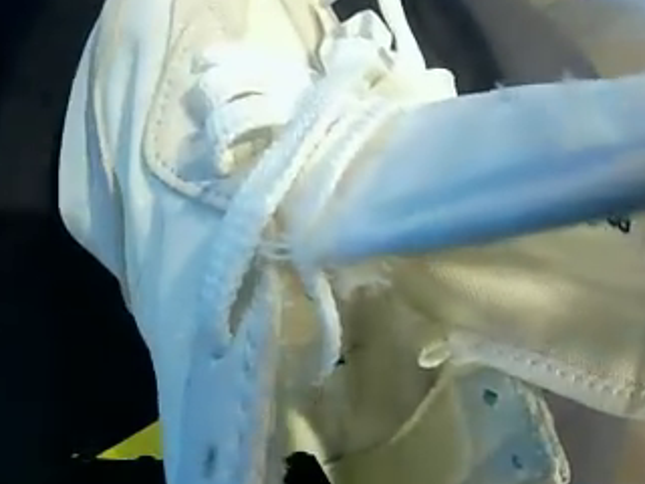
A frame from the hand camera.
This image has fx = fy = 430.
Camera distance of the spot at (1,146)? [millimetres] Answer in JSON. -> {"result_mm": 133}
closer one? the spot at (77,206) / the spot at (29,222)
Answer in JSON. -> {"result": "spot at (77,206)"}
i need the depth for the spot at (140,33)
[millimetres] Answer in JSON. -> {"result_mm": 92}
